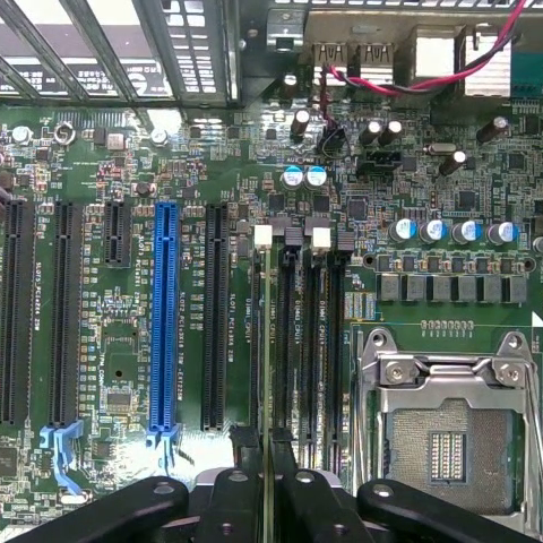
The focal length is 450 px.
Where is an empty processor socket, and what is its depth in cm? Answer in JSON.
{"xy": [444, 441], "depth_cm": 17.9}
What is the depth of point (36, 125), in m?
0.188
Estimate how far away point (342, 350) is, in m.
0.181
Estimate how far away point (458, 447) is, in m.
0.179
